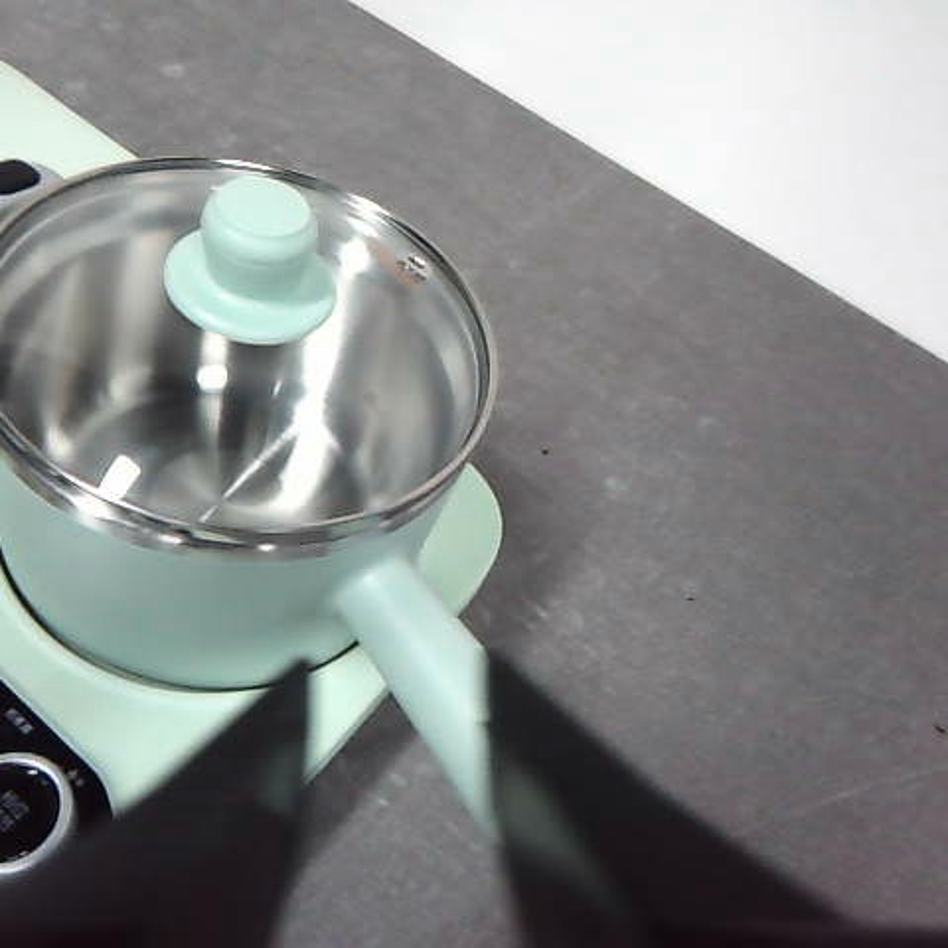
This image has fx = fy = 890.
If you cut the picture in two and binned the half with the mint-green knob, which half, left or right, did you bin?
Left
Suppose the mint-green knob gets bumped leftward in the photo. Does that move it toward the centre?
No
